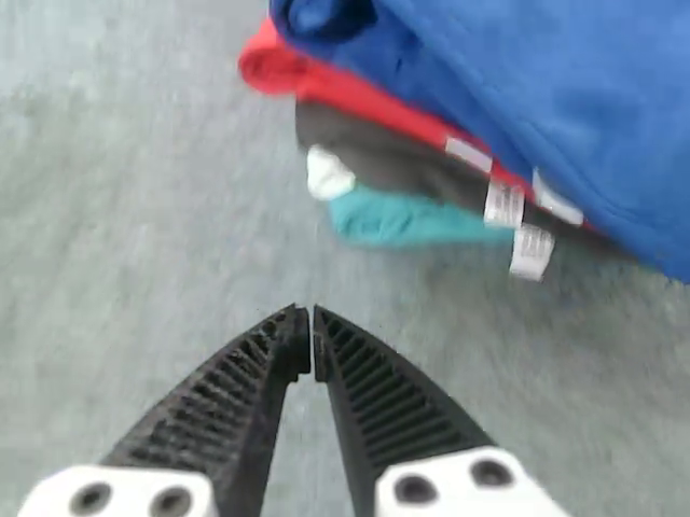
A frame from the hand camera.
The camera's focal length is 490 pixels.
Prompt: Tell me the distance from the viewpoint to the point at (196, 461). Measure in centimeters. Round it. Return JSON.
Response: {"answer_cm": 8}

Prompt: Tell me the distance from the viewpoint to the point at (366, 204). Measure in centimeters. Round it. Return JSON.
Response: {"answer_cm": 19}

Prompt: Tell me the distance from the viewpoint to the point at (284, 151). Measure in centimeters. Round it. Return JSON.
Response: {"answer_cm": 22}

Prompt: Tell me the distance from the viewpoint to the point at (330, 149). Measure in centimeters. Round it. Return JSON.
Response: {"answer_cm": 17}

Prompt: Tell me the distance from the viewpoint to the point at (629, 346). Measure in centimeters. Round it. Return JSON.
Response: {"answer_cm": 20}

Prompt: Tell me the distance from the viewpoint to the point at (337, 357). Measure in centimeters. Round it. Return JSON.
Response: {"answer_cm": 11}

